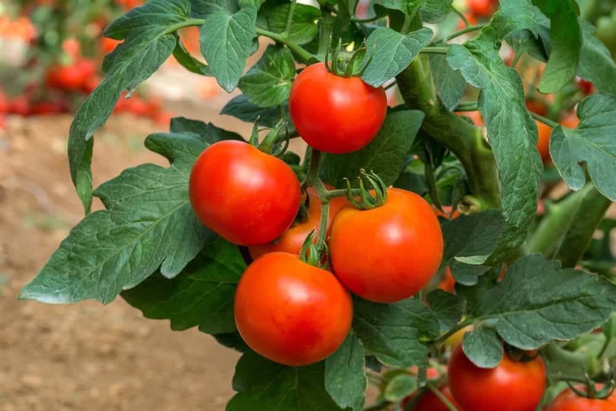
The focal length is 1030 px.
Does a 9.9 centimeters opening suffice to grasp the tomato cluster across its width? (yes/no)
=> no
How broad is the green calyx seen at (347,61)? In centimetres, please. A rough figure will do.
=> 3 centimeters
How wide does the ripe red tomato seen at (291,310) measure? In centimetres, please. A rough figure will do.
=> 7 centimeters
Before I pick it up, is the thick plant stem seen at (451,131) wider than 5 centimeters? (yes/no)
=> no
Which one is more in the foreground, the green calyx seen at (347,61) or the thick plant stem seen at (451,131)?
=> the green calyx
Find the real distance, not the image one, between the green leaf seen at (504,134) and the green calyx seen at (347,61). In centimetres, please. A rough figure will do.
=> 11 centimeters
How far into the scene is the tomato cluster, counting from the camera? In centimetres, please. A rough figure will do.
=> 63 centimeters
